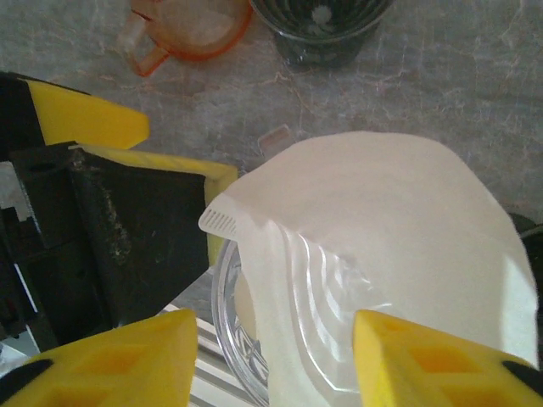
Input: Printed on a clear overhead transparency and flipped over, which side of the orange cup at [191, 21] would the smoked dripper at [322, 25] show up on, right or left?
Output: left
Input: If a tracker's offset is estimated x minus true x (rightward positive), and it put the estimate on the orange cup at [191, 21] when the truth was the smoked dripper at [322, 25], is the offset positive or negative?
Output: negative
